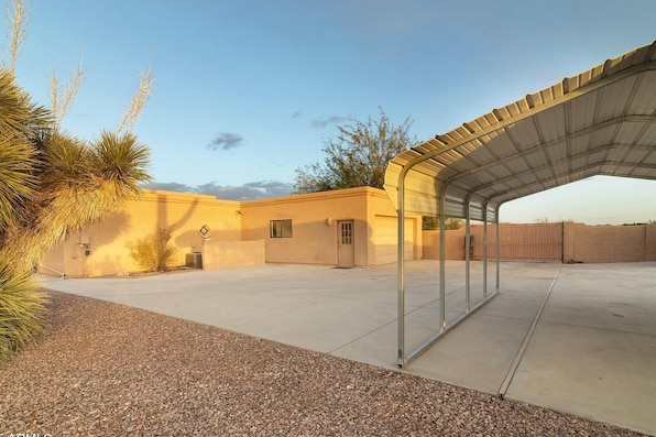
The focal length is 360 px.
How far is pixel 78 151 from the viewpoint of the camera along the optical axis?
217 inches

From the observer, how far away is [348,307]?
7073 millimetres

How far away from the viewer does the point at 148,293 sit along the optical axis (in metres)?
9.26

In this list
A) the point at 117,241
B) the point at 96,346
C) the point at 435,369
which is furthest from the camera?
the point at 117,241

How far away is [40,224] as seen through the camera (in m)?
5.30

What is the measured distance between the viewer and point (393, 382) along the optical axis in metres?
3.57

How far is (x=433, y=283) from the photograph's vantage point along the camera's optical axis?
1033cm

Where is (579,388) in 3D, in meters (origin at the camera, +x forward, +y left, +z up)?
(3.36, -2.39, -1.61)

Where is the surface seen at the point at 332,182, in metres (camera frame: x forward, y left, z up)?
(26.98, -0.38, 2.74)

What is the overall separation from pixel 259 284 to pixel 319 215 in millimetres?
6532

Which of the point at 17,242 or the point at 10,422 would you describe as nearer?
the point at 10,422

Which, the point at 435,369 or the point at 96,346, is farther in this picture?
the point at 96,346

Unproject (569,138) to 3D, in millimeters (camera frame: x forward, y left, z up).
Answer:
(4635, -3119, 1035)

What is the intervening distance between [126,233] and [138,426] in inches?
553

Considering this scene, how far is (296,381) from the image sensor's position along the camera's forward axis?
3.61 metres

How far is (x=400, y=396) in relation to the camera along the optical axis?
10.7ft

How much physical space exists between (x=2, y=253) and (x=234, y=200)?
14.8 meters

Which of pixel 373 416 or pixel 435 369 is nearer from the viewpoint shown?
pixel 373 416

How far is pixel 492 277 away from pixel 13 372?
476 inches

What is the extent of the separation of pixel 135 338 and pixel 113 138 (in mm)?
3161

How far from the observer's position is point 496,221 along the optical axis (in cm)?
891

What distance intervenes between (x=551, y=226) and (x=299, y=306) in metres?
15.6

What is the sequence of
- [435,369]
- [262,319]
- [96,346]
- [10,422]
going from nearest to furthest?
1. [10,422]
2. [435,369]
3. [96,346]
4. [262,319]
